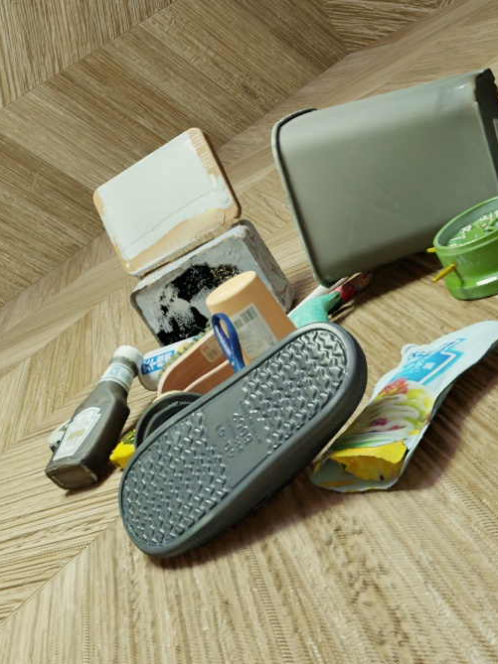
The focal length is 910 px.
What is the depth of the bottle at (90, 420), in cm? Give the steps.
Opposite edges: (122, 346), (65, 490)
True size across the line of sight: about 18.2 cm
Size in the image = sqrt((122 - 65)^2 + (490 - 346)^2) = 155 px
Distance from the camera = focal length * true size / size in the image = 910 * 18.2 / 155 = 106.9 cm
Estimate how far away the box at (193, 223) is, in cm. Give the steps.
Opposite edges: (184, 131), (286, 309)
True size across the line of sight: about 26.3 cm
Size in the image = sqrt((286 - 184)^2 + (309 - 131)^2) = 205 px
Distance from the camera = focal length * true size / size in the image = 910 * 26.3 / 205 = 116.7 cm
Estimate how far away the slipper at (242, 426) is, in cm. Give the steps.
Opposite edges: (124, 530), (363, 351)
True size across the line of sight: about 24.4 cm
Size in the image = sqrt((363 - 124)^2 + (530 - 351)^2) = 299 px
Distance from the camera = focal length * true size / size in the image = 910 * 24.4 / 299 = 74.3 cm
